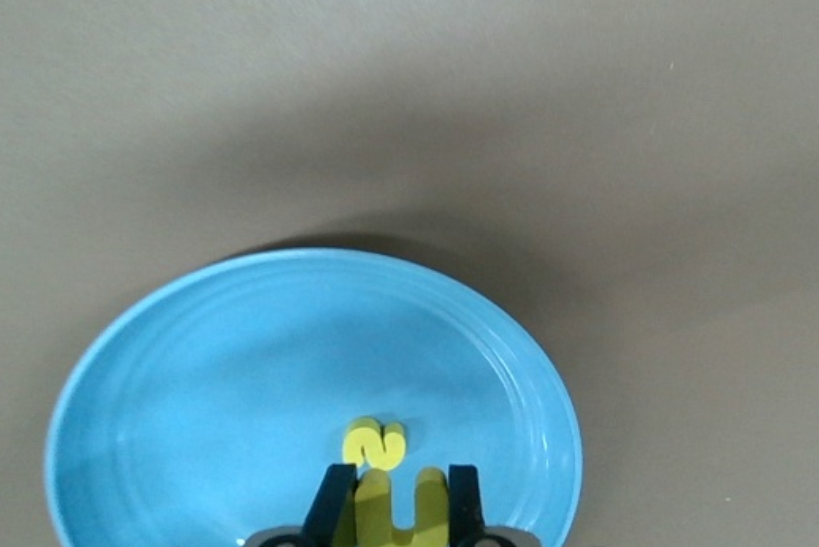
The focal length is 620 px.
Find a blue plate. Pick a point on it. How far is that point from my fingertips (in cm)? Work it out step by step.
Where the fingertips would meet: at (400, 499), depth: about 16.4 cm
Blue plate: at (206, 409), depth: about 23.7 cm
Ahead = object depth - fingertip depth = 23.7 - 16.4 = 7.3 cm
Right of the fingertips: about -7.9 cm
Down from the fingertips: about -0.7 cm
Straight-line distance = sqrt(ahead^2 + right^2 + down^2) = sqrt(7.3^2 + (-7.9)^2 + (-0.7)^2) = 10.8 cm
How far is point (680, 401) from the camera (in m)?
0.263
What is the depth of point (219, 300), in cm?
21.8
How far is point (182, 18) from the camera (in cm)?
19.4
